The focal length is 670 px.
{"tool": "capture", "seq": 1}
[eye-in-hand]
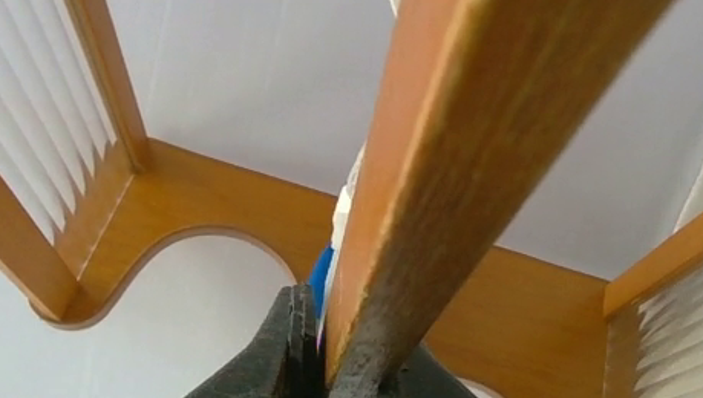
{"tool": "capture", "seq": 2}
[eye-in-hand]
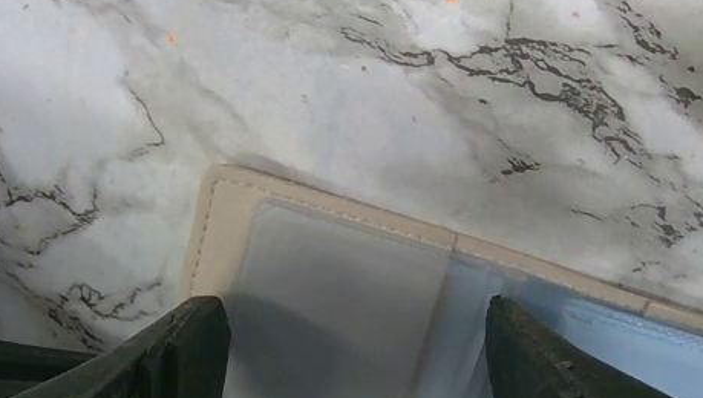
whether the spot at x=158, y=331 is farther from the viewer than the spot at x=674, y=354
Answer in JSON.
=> {"estimate": false}
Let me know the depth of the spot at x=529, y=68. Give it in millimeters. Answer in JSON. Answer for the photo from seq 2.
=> {"estimate_mm": 139}
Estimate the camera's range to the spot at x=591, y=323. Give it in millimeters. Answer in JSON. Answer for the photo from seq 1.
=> {"estimate_mm": 361}
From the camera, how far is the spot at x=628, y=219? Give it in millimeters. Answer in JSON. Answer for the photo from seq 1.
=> {"estimate_mm": 361}
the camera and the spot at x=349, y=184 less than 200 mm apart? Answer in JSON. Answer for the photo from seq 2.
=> {"estimate": true}
